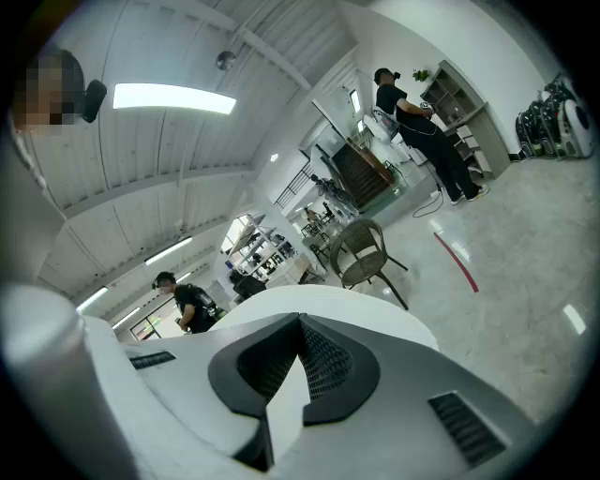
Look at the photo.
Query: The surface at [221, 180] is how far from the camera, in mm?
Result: 2430 mm
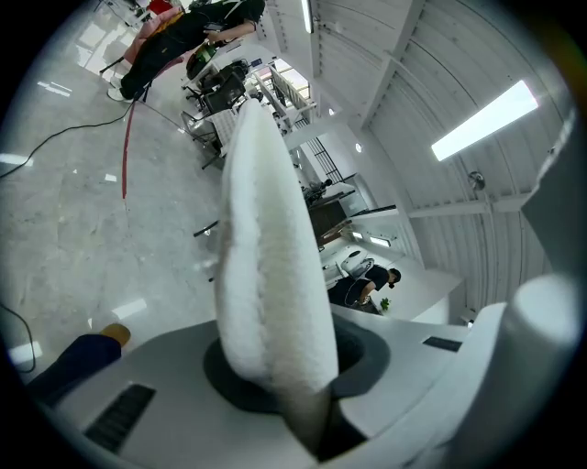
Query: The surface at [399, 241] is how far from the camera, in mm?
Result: 2900 mm
